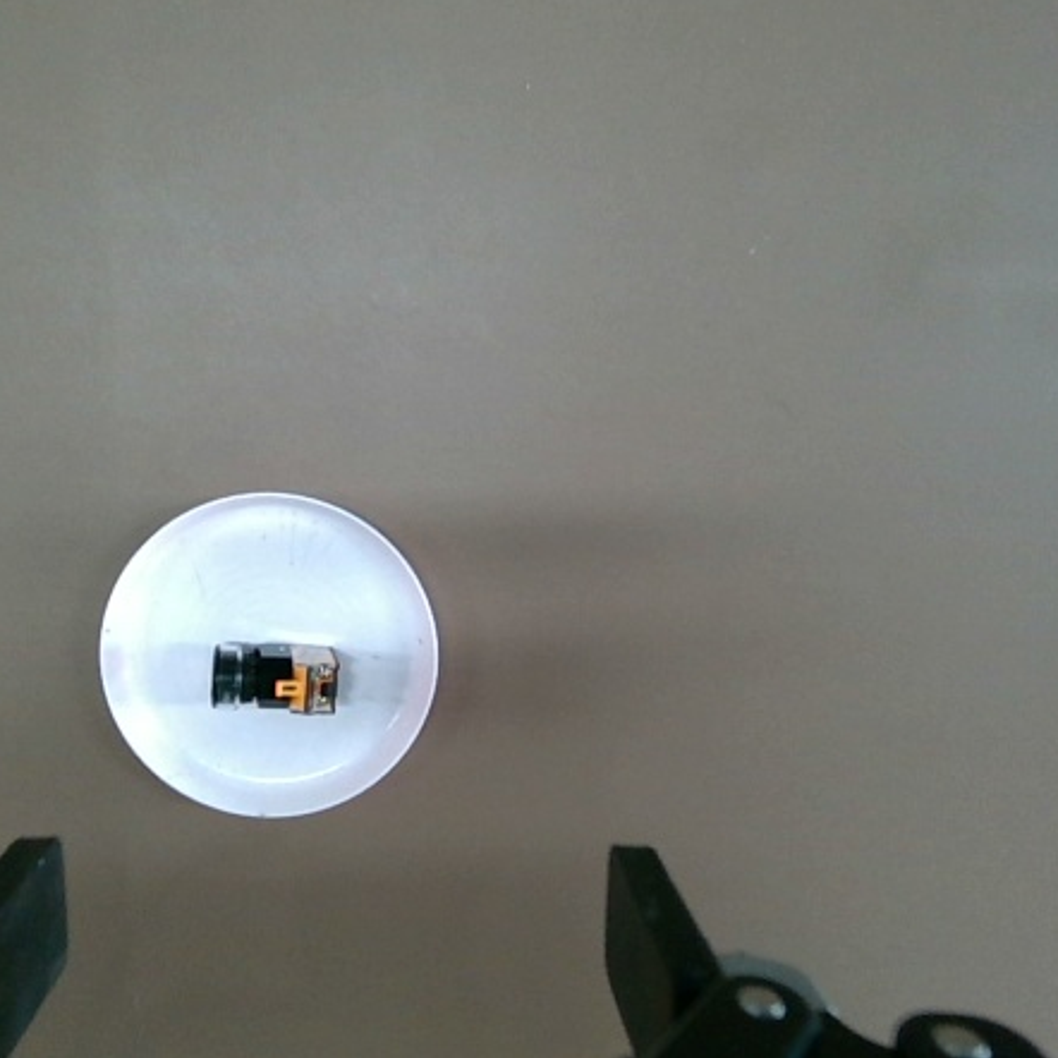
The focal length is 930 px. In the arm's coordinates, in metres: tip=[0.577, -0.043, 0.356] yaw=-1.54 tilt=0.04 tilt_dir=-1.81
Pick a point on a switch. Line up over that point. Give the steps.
Switch: pixel (274, 676)
Where the gripper would land: (358, 558)
Error right in the image ≈ -0.046 m
Error up in the image ≈ -0.058 m
Image right, in the arm's axes = (cos(yaw), sin(yaw)) = (cos(-1.54), sin(-1.54)) = (0.031, -1.000)
Image up, in the arm's axes = (-sin(yaw), cos(yaw)) = (1.000, 0.031)
Move = error right × image right + error up × image up = -0.046 × (0.031, -1.000) + (-0.058) × (1.000, 0.031) = (-0.059, 0.044) m
New position = tip + move = (0.577, -0.043) + (-0.059, 0.044) = (0.518, 0.001) m
Distance to move = √((-0.059)² + 0.044²) = 0.074 m
Lined up before moving (within 0.02 m)? 0.074 ≥ 0.02, so no
